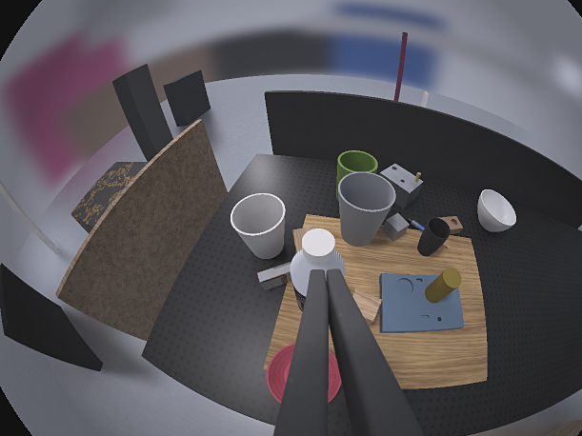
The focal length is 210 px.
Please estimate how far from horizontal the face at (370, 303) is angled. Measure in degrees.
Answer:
~0 degrees
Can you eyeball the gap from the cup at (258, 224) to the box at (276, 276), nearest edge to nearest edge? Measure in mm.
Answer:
~34 millimetres
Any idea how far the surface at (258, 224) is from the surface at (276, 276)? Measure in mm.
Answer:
~118 millimetres
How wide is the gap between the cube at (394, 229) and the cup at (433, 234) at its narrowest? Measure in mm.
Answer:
~30 millimetres
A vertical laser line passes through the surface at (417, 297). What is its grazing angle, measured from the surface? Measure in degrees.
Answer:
~89 degrees
